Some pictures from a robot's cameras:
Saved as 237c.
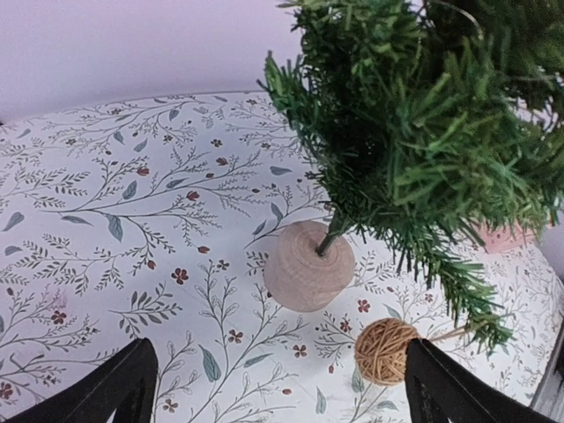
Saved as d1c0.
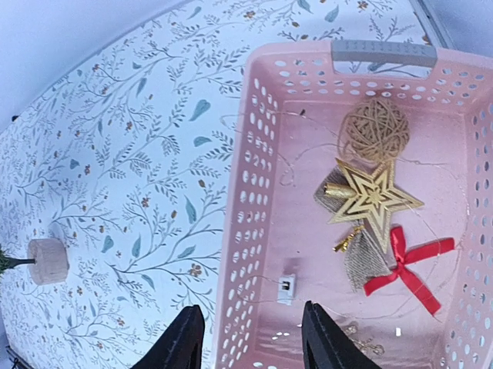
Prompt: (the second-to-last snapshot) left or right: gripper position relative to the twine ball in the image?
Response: left

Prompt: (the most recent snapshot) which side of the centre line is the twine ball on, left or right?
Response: right

